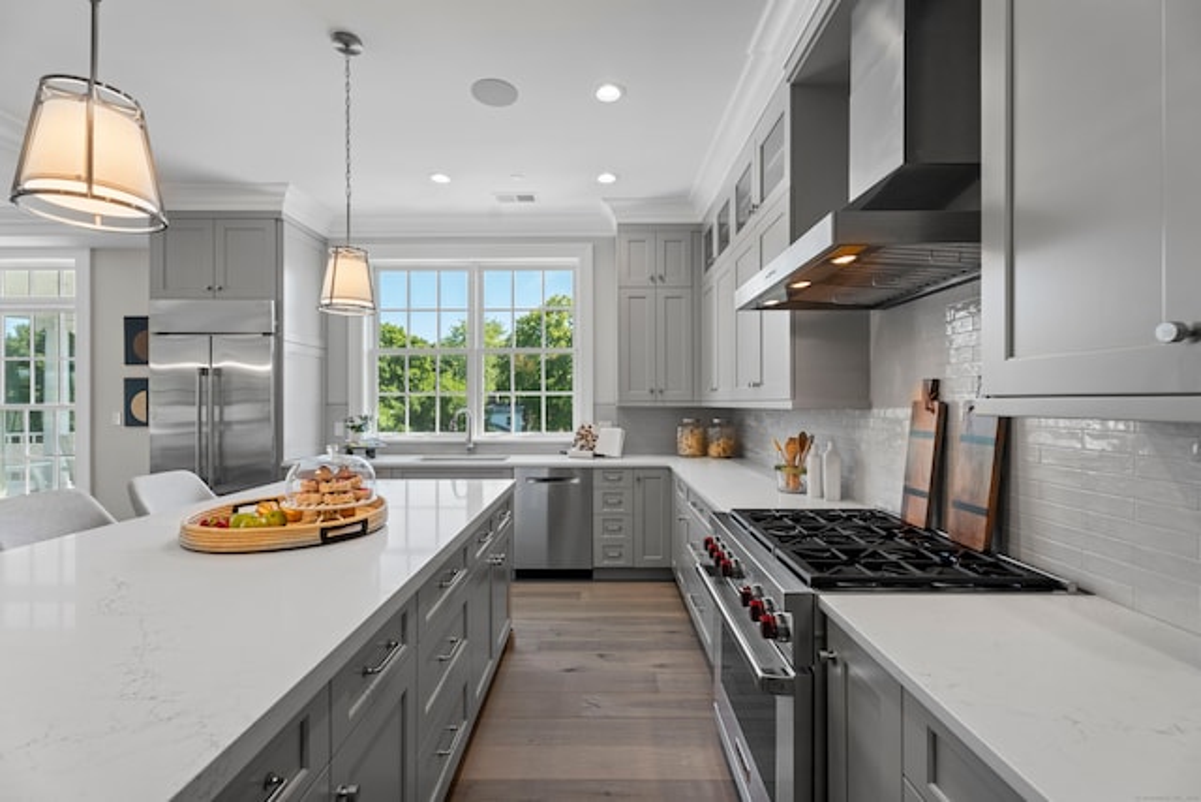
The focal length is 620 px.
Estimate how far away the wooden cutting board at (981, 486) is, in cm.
174.4
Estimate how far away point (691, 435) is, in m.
4.78
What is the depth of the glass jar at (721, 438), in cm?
466.0
